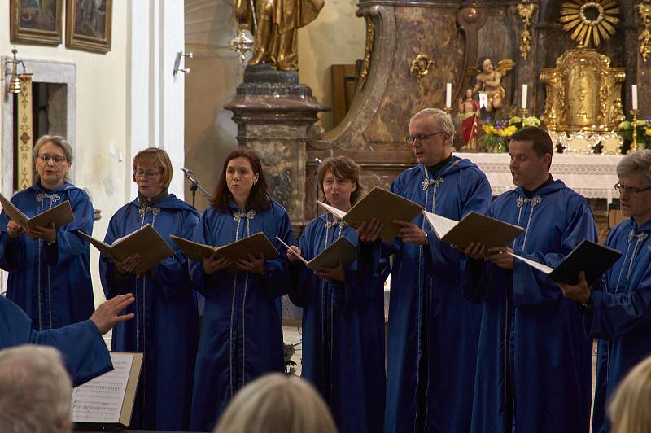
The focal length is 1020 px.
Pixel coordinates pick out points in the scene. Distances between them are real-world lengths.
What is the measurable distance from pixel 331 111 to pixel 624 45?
409 centimetres

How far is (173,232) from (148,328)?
52 cm

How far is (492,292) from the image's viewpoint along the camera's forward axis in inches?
193

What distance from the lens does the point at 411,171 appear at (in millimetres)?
5574

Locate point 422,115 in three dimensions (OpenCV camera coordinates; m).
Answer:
(0.50, -0.52, 5.22)

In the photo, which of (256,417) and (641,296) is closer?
(256,417)

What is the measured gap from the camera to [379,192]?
4.60 meters

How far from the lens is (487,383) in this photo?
4.92 metres

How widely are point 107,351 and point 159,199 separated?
1.80m

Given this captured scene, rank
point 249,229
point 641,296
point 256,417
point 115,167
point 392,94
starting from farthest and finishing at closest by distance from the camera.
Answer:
point 392,94 > point 115,167 > point 249,229 > point 641,296 > point 256,417

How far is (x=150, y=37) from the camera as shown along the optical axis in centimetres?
1100

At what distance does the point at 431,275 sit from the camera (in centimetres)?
526

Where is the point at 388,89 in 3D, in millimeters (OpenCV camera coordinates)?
(827, -1670, 13430)

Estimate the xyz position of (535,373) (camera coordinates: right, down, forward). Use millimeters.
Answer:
(979, 736, 4785)

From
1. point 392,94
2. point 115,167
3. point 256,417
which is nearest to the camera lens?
point 256,417

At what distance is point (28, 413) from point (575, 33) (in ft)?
40.2

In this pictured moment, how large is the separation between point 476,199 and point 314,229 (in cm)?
86

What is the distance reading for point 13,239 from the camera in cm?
559

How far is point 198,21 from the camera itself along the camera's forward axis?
48.5ft

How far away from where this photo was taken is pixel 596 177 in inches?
480

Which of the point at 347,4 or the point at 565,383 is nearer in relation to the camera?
the point at 565,383

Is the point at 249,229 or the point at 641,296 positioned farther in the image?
the point at 249,229

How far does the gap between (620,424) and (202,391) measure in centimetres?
341
